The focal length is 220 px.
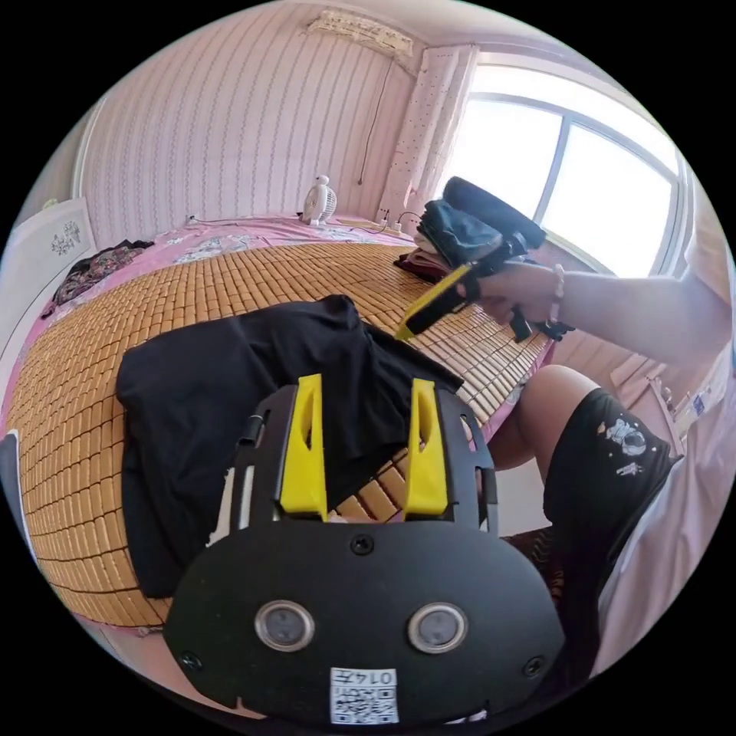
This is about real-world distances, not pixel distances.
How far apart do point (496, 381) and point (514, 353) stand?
0.16 m

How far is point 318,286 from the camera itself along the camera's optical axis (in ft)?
1.50

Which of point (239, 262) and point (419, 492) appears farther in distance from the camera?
point (239, 262)

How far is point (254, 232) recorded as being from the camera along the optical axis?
0.78 metres

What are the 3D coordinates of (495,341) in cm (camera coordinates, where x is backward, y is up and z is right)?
(-44.3, 7.8, 28.4)

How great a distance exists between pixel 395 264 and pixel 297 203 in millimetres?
1434

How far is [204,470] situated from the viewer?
0.485 ft

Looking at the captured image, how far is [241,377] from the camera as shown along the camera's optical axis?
217 mm

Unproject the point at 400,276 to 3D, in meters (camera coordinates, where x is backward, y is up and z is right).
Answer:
(-0.609, 0.300, 0.088)

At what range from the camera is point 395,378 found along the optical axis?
0.27m

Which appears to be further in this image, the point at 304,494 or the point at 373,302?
the point at 373,302

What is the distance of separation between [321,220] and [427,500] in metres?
1.36

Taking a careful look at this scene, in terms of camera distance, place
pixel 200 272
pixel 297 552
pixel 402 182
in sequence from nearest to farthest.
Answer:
pixel 297 552
pixel 200 272
pixel 402 182

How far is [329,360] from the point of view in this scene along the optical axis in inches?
10.18

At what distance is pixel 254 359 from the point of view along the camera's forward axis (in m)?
0.23

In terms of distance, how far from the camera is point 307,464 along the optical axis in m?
0.07

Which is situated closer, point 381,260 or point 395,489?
point 395,489

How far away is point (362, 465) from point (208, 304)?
40.3cm

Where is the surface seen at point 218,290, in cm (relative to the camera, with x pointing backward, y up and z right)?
(-37.4, 18.2, -32.9)

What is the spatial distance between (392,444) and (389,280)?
19.22 inches

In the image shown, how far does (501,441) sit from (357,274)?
0.55 metres

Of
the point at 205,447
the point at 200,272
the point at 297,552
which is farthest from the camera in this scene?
the point at 200,272

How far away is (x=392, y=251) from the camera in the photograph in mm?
821
